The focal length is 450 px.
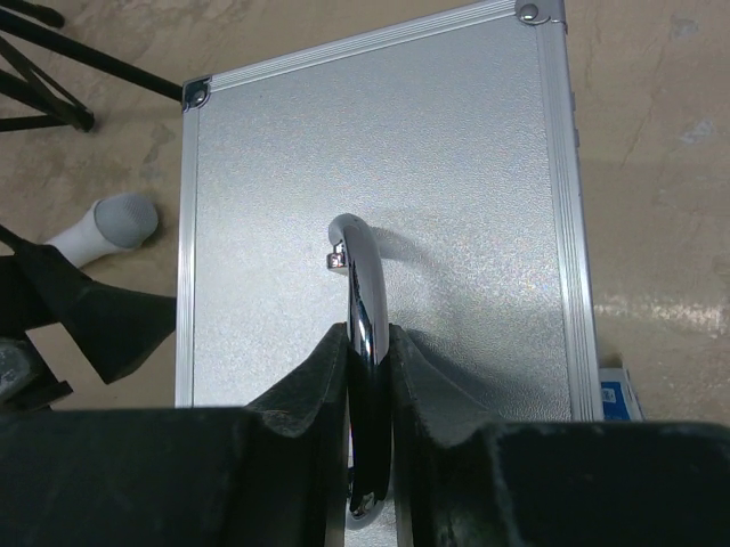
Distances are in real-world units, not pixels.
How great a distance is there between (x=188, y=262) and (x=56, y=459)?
0.542 feet

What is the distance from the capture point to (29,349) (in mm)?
166

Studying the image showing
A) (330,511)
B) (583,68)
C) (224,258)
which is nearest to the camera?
(330,511)

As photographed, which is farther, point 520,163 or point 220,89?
point 220,89

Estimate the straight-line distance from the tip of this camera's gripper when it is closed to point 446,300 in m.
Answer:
0.028

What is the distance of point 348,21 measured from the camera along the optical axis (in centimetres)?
36.1

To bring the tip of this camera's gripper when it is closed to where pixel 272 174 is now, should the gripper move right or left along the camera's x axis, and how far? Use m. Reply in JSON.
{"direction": "left", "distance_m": 0.039}

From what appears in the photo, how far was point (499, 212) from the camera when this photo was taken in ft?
0.488

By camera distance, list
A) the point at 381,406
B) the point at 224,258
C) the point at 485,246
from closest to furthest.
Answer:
the point at 381,406 → the point at 485,246 → the point at 224,258

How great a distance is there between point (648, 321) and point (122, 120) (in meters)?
0.483

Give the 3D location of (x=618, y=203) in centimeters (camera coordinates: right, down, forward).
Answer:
(15.3, -4.8, 27.8)

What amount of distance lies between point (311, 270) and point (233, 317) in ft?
0.124

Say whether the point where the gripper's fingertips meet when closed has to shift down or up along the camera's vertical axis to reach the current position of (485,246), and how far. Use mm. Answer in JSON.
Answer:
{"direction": "up", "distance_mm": 29}

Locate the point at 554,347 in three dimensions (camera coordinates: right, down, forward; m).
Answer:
(0.056, 0.020, 0.138)

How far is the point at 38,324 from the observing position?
26.3 cm

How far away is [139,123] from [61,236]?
0.129m

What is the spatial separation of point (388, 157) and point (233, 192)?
66mm

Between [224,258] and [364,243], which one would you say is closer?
[364,243]

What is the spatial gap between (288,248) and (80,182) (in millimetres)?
393

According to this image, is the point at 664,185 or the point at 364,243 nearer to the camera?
the point at 364,243

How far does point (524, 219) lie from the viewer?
0.146 metres

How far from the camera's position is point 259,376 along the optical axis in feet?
0.546

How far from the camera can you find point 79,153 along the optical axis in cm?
45.4

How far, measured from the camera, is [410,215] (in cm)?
15.8

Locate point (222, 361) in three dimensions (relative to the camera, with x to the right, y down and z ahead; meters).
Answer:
(-0.059, 0.032, 0.174)

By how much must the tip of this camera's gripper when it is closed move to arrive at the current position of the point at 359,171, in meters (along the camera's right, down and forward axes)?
(-0.004, -0.058, 0.017)

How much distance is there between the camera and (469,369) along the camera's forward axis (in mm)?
146
